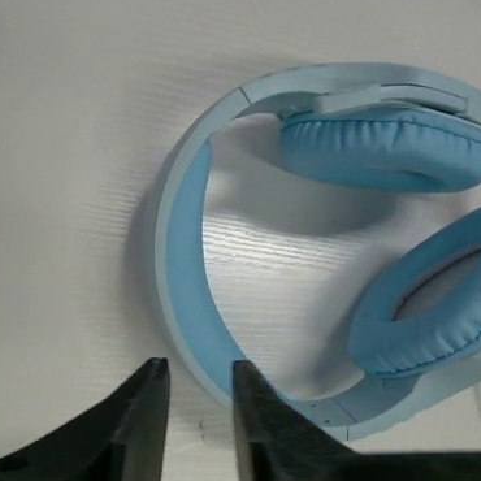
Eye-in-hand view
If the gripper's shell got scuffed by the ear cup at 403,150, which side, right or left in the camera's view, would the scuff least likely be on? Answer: Left
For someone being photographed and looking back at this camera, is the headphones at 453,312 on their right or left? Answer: Left
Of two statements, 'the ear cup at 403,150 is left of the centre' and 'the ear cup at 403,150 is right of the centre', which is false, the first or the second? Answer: The first
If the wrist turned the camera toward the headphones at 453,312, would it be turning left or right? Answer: Right
